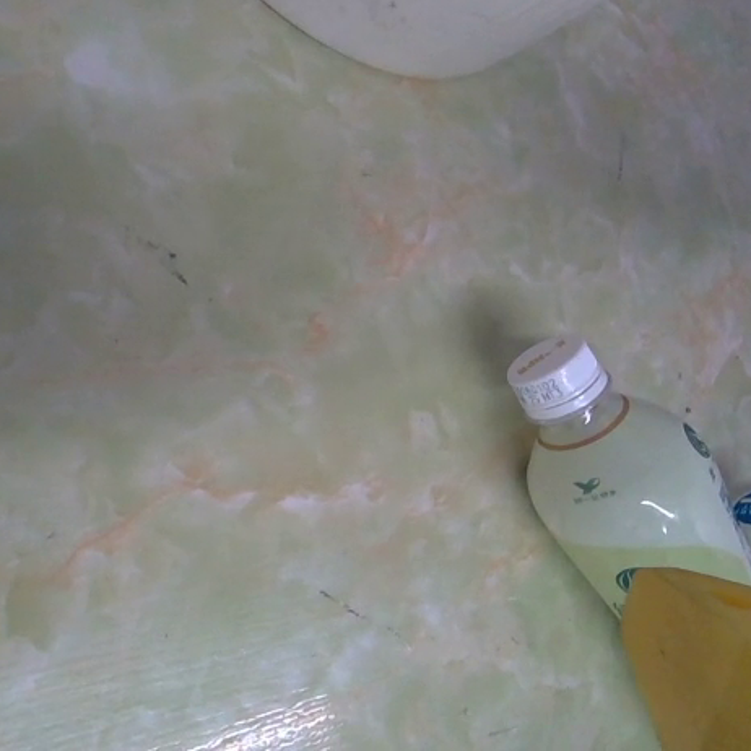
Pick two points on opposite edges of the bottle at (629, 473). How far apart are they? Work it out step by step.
Actual size ≈ 6.0 cm
Endpoints: (538, 512), (703, 443)
Apparent size = √((703 - 538)² + (512 - 443)²) = 179 px
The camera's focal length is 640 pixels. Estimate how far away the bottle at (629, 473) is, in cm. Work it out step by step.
Distance = focal length × actual size / apparent size = 640 × 6.0 / 179 = 21.5 cm
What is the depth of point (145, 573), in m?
0.180
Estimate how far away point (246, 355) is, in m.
0.205
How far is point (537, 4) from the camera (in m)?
0.220
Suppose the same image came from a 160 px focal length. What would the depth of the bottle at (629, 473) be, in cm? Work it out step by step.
Distance = focal length × actual size / apparent size = 160 × 6.0 / 179 = 5.4 cm
